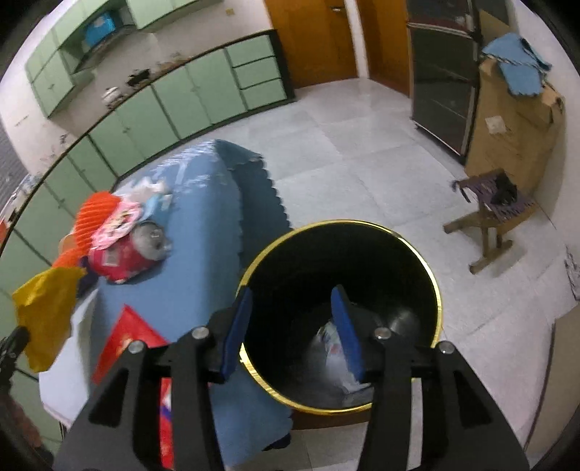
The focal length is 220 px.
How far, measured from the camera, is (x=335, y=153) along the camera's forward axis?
1165 millimetres

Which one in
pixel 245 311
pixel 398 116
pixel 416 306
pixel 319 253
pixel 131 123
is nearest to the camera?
pixel 245 311

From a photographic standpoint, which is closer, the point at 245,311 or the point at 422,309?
the point at 245,311

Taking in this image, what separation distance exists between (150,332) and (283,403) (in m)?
0.147

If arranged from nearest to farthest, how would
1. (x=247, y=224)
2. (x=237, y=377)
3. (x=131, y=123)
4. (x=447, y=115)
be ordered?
(x=237, y=377)
(x=247, y=224)
(x=447, y=115)
(x=131, y=123)

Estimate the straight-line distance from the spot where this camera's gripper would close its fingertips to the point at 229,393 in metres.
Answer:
0.117

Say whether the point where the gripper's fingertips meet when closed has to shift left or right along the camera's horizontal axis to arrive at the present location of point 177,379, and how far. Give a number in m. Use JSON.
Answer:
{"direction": "left", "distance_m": 0.036}

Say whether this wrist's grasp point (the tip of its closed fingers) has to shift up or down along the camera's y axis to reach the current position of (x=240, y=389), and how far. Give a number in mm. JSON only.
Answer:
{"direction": "down", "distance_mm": 103}

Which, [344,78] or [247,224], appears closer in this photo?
[247,224]

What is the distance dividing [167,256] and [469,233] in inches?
38.29

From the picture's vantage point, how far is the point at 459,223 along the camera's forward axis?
68.5cm

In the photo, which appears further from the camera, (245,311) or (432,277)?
(432,277)

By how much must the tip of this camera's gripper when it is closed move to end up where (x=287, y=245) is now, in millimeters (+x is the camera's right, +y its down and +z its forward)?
(-7, -27, 158)

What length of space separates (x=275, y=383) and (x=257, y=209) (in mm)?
551

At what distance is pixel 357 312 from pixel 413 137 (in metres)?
1.418

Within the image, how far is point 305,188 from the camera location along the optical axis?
1.042 metres

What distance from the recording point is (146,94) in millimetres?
1376

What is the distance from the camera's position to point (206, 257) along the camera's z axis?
0.238 m

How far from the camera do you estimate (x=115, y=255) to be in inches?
9.68

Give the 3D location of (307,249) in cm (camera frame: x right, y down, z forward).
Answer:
(2.1, 1.6, 30.7)

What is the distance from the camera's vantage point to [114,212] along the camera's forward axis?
287 millimetres

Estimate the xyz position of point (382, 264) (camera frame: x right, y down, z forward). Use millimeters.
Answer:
(124, 38, 287)

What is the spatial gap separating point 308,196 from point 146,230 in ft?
2.742

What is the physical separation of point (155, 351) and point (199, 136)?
2.237 meters

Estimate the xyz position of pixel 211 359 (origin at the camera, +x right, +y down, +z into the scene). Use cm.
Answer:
(-2.8, 4.2, 6.5)

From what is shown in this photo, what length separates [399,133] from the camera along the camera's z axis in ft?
3.872

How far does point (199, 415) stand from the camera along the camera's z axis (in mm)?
40
